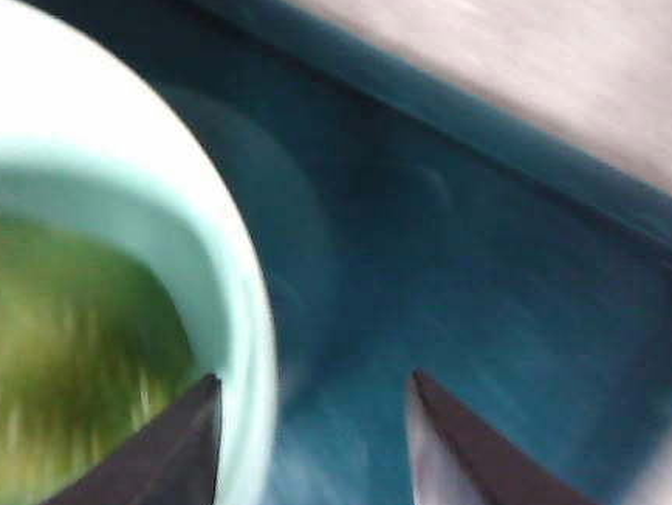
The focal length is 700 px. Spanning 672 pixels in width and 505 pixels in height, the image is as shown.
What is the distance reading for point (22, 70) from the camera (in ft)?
0.385

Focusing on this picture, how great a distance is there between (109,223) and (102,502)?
66mm

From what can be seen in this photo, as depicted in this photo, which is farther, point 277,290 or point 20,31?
point 277,290

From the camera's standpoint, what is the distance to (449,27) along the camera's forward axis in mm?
154

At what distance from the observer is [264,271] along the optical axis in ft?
0.529

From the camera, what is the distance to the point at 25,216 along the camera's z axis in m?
0.136

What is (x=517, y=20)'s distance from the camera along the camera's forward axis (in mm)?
153

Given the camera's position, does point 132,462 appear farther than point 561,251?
No

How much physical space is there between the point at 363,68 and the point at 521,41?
0.035 meters

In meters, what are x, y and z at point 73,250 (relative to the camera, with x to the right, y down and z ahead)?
(-0.048, 0.000, 0.125)

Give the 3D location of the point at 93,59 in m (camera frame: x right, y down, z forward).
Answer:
(-0.035, -0.028, 0.100)

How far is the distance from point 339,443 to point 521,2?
108 mm

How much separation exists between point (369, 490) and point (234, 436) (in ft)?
0.201

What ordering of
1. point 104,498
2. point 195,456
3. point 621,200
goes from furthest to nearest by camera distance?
point 621,200 → point 195,456 → point 104,498

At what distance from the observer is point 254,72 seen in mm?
155

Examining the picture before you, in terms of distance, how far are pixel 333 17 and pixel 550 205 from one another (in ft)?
0.208

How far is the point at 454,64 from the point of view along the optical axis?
15.5 centimetres

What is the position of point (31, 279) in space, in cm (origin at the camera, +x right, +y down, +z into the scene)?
(-5.2, 0.5, 11.8)

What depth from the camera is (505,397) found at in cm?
16.1

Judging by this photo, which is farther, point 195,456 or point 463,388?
point 463,388

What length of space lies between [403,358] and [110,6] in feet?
0.343

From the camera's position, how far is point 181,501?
9.7 centimetres

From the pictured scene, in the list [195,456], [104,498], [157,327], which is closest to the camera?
[104,498]
